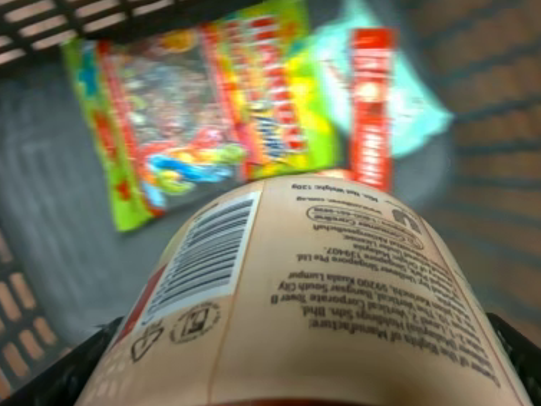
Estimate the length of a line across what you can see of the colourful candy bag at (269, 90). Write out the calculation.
True span ≈ 7.3 cm
Opposite edges: (227, 101), (316, 79)
Span in the image = √((316 − 227)² + (101 − 79)²) = 92 px
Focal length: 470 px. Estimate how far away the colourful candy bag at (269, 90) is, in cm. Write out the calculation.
Depth = focal length × true span ÷ span in the image = 470 × 7.3 ÷ 92 = 37.3 cm
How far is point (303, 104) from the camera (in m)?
0.37
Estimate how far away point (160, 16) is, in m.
0.35
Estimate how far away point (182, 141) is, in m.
0.33
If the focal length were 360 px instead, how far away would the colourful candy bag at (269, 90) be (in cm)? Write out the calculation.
Depth = focal length × true span ÷ span in the image = 360 × 7.3 ÷ 92 = 28.6 cm
